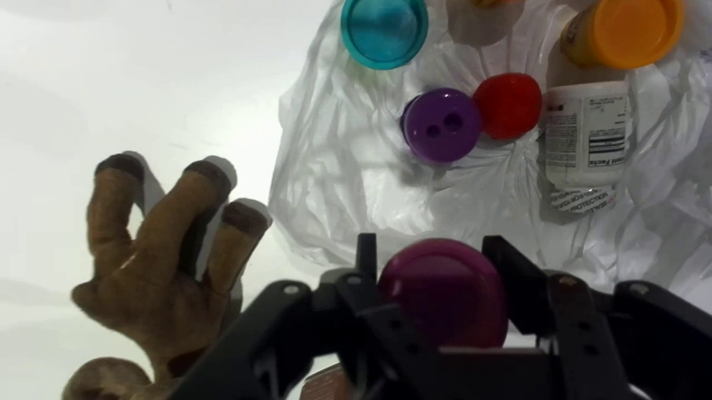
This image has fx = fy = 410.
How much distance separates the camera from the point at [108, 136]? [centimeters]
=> The point at [108, 136] sits about 30.7 cm away.
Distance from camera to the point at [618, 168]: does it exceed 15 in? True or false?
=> false
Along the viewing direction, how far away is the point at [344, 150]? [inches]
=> Estimated at 11.0 in.
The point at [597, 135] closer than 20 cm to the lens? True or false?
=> false
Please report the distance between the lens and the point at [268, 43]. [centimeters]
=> Roughly 29.0 cm.
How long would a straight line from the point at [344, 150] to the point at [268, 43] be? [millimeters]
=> Looks like 95 mm.
